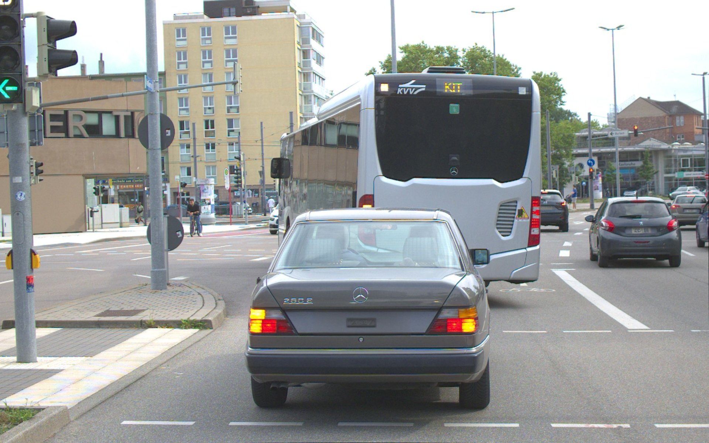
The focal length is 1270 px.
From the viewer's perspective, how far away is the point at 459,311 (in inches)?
308

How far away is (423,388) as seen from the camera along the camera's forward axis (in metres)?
7.81

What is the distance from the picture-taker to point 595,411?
9.11 m

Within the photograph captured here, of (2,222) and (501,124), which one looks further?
(2,222)

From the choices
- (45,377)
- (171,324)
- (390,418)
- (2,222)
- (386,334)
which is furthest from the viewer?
(2,222)

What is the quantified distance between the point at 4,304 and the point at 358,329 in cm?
1212

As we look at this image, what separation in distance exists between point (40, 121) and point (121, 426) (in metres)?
39.8

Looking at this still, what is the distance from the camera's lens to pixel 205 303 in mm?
17209

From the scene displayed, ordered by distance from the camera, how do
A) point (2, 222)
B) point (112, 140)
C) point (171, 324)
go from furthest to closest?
point (112, 140) > point (2, 222) > point (171, 324)

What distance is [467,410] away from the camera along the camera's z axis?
915 centimetres

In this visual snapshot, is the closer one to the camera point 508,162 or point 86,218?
point 508,162

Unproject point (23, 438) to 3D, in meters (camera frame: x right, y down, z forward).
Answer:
(-2.00, 1.34, 7.71)

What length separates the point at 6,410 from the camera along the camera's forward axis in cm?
916

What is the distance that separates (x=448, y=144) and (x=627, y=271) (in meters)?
9.44

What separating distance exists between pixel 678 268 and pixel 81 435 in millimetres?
19513

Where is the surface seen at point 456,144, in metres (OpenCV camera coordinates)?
(1.38, -0.94, 16.63)

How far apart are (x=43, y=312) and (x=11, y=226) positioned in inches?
1710

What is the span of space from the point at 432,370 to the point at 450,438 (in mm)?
568

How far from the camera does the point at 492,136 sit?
656 inches

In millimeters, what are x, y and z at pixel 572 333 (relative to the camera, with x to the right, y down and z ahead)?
(2511, 1312, 14409)

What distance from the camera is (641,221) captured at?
83.2 ft

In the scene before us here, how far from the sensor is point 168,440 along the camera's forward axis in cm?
812

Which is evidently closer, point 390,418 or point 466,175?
point 390,418
